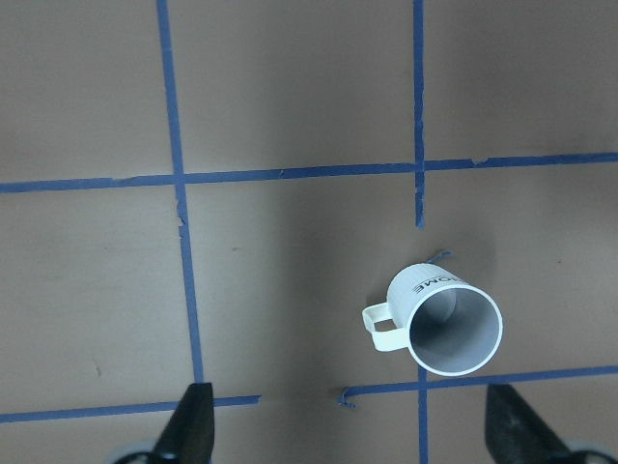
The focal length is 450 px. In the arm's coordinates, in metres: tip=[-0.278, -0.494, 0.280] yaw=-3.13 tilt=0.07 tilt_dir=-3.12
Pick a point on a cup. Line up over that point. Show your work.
Cup: at (447, 321)
Spot straight below the gripper: (304, 257)
Offset right in the picture ≈ 0.148 m
Offset up in the picture ≈ -0.073 m
Picture right, in the arm's axes = (cos(yaw), sin(yaw)) = (cos(-3.13), sin(-3.13)) = (-1.000, -0.012)
Picture up, in the arm's axes = (-sin(yaw), cos(yaw)) = (0.012, -1.000)
Move = offset right × picture right + offset up × picture up = 0.148 × (-1.000, -0.012) + (-0.073) × (0.012, -1.000) = (-0.149, 0.071) m
Target = tip + move = (-0.278, -0.494) + (-0.149, 0.071) = (-0.427, -0.423) m
Length of the move = √((-0.149)² + 0.071²) = 0.165 m
Lined up to begin with (within 0.02 m)? 0.165 ≥ 0.02, so no
